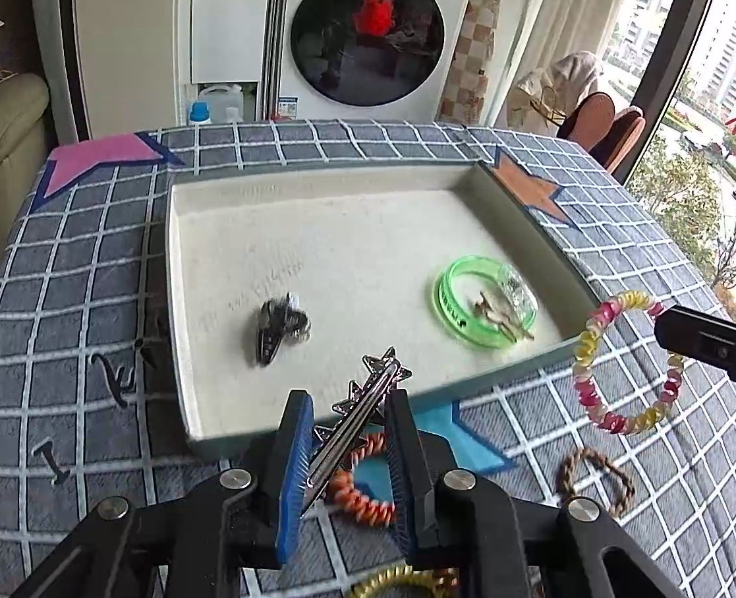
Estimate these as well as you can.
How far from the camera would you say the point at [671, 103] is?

36.8 in from the camera.

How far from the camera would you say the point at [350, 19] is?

40.3 in from the camera.

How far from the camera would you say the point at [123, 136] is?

14.5 in from the camera.

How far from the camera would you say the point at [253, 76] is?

45.0 in from the camera.

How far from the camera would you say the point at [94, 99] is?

30.3 in from the camera.

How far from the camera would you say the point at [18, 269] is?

9.3 in from the camera.

